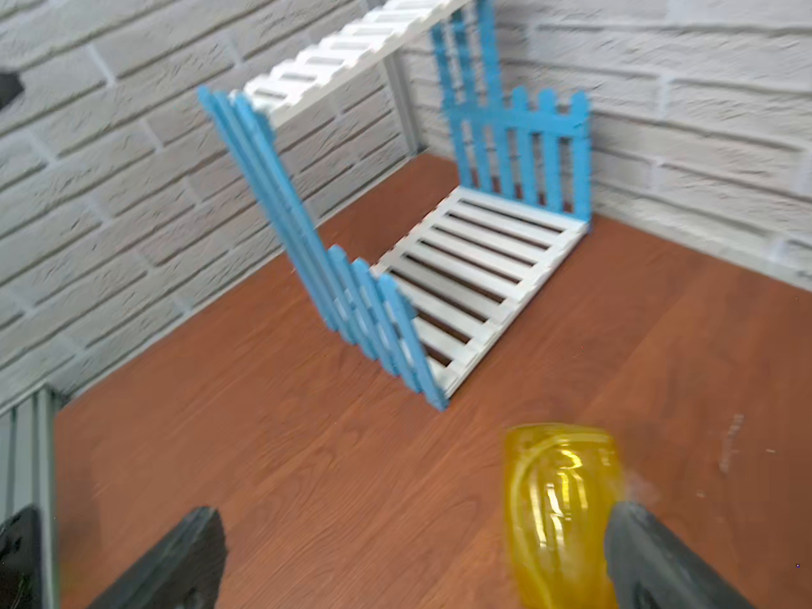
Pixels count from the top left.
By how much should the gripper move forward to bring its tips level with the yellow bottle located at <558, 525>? roughly 4.9 in
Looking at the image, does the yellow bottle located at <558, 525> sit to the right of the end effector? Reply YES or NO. YES
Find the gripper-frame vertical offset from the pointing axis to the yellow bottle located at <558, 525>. down by 6.7 in
